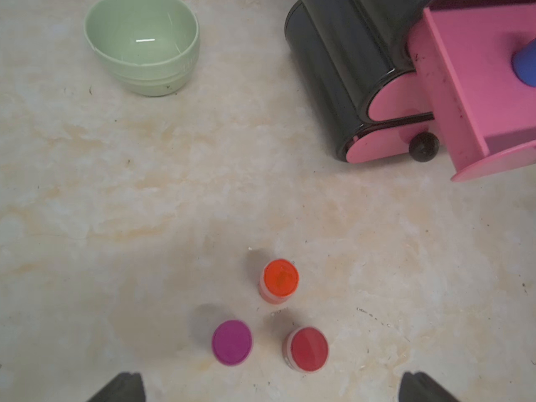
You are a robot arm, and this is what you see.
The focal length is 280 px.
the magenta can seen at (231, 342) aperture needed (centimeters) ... 3
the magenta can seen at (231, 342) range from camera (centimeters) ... 21
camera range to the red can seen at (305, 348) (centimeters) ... 22
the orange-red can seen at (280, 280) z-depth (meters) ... 0.23
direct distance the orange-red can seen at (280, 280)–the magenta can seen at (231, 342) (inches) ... 2
